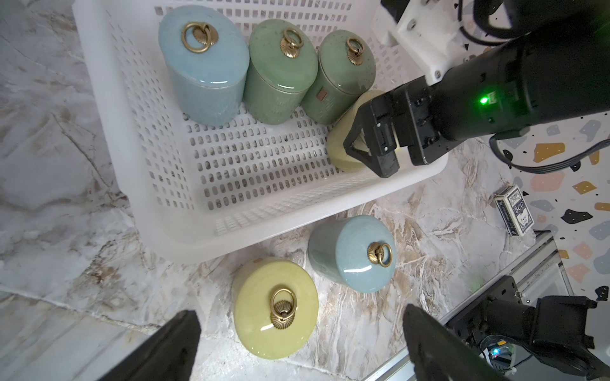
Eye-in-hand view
Operator: After a left-right flip of the image, is the green canister at 346,73 to the right or left of the blue canister at 202,43?
Robot: left
Operator: Putting the blue canister at 202,43 and the green canister at 346,73 in a lunchbox without changing their sideways order in the image, on which side does the green canister at 346,73 end up: left or right?
Robot: right
